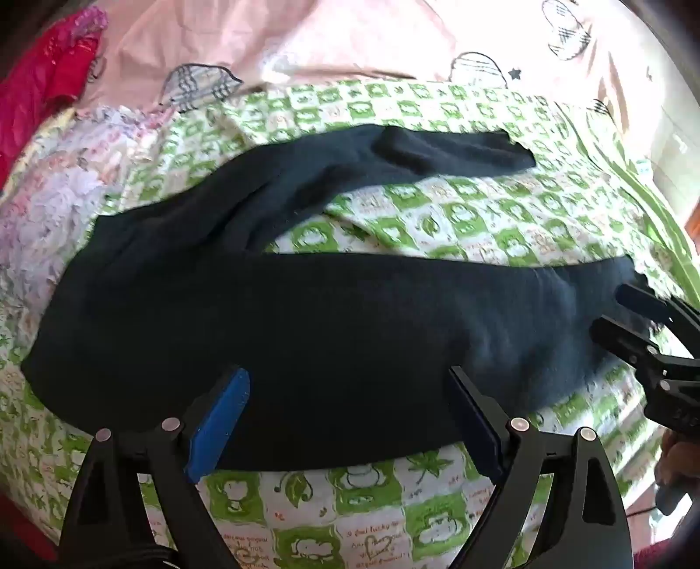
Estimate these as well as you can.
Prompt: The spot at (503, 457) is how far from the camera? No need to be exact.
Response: Approximately 57 millimeters.

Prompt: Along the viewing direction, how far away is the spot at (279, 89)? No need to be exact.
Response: Approximately 354 millimeters.

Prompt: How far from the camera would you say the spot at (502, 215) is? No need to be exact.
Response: Approximately 243 millimeters.

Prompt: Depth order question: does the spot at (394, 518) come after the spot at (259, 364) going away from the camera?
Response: No.

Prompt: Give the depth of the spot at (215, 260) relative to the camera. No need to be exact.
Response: Approximately 201 millimeters.

